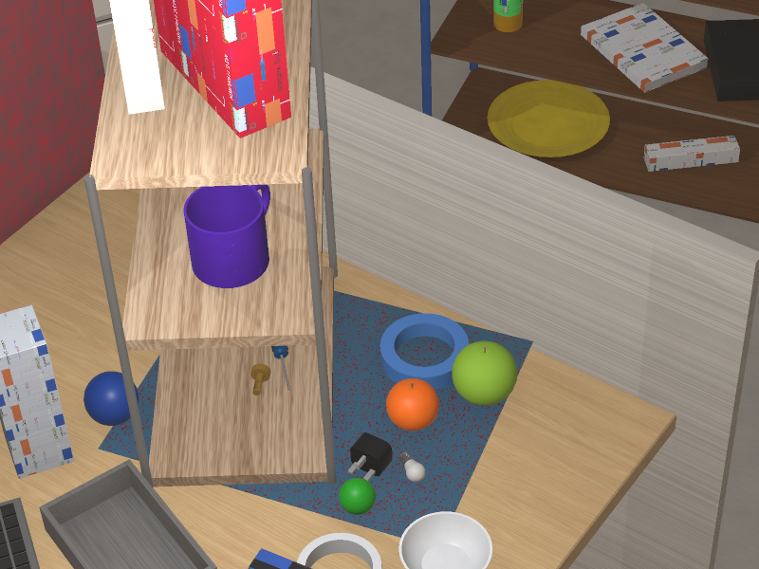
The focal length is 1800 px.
(1) What's the camera's distance to the plug at (370, 455)?
Solution: about 2.12 meters
(2) I'd like to know the distance between the ball at (357, 496) and the plug at (370, 455).
Solution: about 0.07 meters
(3) Guess how far the ball at (357, 496) is from the lens.
Solution: about 2.07 meters
(4) Range to the spot at (28, 561)?
Solution: about 2.04 meters
(5) how far away is the bulb at (412, 468) from the spot at (28, 561)
Solution: about 0.45 meters
(6) Tell me the distance from the camera to the mug at (229, 249).
Solution: about 1.98 meters
(7) How far is the mug at (229, 249) located from the spot at (176, 291)?
Solution: about 0.09 meters
